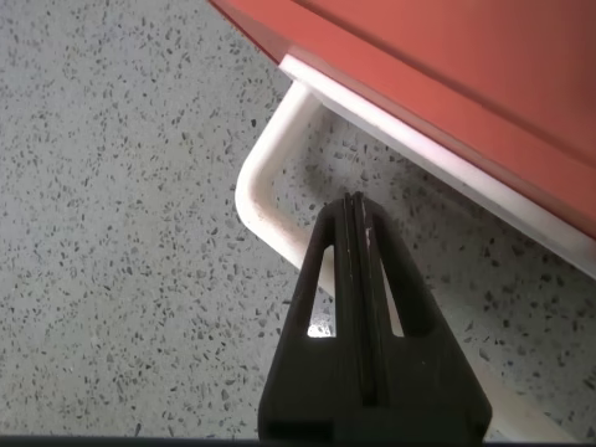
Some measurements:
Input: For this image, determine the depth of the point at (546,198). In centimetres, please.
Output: about 7.7 centimeters
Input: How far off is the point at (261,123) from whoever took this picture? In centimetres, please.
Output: about 18.4 centimeters
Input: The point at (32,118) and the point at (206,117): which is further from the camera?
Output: the point at (32,118)
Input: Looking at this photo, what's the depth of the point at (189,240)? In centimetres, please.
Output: about 19.7 centimeters
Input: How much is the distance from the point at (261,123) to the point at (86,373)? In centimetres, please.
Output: about 16.2 centimeters
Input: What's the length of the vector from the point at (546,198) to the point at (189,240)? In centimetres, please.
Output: about 15.7 centimeters
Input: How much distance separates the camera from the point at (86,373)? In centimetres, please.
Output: about 21.9 centimeters
